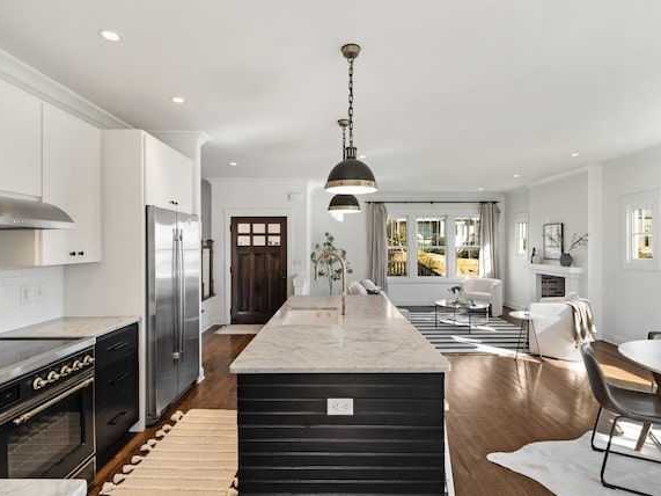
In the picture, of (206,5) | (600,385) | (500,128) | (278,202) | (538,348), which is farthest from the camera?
(278,202)

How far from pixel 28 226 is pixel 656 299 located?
20.8 ft

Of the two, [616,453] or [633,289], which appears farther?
[633,289]

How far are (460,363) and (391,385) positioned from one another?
3.32 metres

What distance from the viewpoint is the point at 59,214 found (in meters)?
2.37

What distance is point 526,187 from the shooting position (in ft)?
26.3

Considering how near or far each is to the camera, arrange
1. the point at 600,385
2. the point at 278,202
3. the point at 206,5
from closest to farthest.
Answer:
the point at 206,5
the point at 600,385
the point at 278,202

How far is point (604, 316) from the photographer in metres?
5.92

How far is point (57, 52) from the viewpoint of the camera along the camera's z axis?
240cm

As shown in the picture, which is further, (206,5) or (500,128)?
(500,128)

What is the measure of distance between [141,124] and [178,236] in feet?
4.12

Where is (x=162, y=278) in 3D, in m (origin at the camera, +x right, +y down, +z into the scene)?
(-1.36, 0.25, 3.20)

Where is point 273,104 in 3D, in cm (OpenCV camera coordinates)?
(-48, -120, 332)

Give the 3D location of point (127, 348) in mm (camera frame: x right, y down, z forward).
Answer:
(-1472, 728, 2870)

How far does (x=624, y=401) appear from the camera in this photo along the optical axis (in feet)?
8.31

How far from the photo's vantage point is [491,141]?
4.61 meters

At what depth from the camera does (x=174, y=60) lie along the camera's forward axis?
2.53 metres

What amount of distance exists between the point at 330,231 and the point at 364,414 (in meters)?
6.89

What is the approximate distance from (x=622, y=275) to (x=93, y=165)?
254 inches

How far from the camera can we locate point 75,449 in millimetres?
2220

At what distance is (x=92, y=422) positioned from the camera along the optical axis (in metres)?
2.37

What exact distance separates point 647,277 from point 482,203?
413 cm

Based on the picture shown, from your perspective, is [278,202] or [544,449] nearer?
[544,449]
